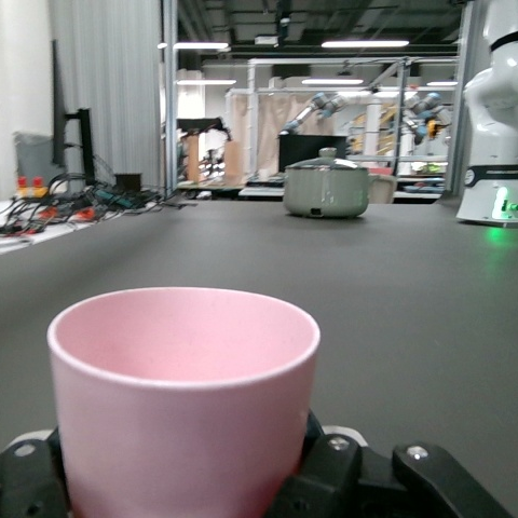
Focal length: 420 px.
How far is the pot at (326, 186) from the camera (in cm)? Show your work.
Real size ≈ 22.7 cm
Opposite edges: (286, 180), (368, 185)
Size in the image = sqrt((368 - 286)^2 + (185 - 180)^2) = 82 px
Distance from the camera = focal length * real size / size in the image = 420 * 22.7 / 82 = 116.3 cm
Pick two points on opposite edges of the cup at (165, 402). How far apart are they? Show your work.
Real size ≈ 5.8 cm
Opposite edges: (56, 402), (309, 402)
Size in the image = 309 - 56 = 253 px
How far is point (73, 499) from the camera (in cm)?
8.6
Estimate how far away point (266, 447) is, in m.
0.089
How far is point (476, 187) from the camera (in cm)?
105.2
